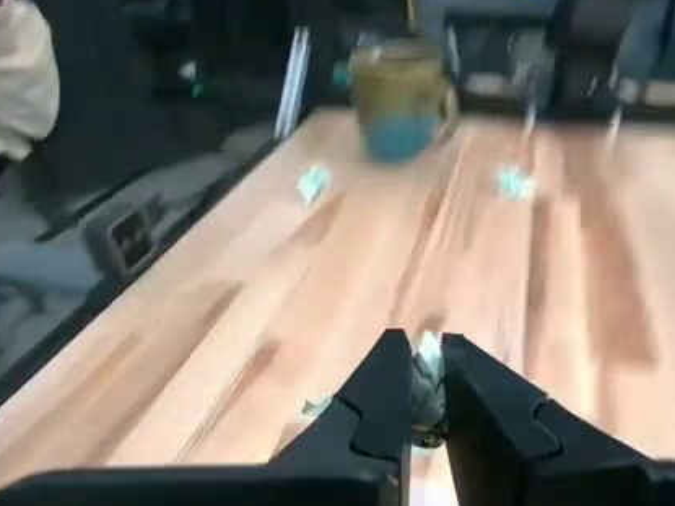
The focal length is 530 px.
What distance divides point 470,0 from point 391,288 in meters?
0.990

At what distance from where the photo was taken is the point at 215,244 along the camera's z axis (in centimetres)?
48.9

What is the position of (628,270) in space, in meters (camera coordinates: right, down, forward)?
(0.233, 0.014, 0.403)

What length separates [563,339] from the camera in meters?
0.347

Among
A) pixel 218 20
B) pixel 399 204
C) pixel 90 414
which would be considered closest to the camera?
pixel 90 414

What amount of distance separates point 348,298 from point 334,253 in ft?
0.216

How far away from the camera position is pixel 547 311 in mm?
371

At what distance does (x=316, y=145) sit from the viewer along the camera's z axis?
0.675 metres

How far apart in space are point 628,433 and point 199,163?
1.710ft

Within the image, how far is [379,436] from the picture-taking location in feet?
0.208

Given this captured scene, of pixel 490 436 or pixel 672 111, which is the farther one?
pixel 672 111

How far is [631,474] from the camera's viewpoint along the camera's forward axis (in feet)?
0.120

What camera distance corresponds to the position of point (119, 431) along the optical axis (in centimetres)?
31.9

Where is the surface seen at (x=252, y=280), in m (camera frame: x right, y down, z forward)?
(-0.067, 0.023, 0.437)

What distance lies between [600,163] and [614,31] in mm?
173

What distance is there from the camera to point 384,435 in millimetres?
64

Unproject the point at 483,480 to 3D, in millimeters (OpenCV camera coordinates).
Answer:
(20, 32, 71)

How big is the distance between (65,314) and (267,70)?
0.553m

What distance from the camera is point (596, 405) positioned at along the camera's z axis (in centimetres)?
29.8

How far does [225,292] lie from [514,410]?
1.233 feet

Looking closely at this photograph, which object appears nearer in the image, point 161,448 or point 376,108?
point 161,448

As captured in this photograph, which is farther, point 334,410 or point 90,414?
point 90,414

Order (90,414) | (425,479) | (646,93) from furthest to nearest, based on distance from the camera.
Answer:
(646,93) → (90,414) → (425,479)
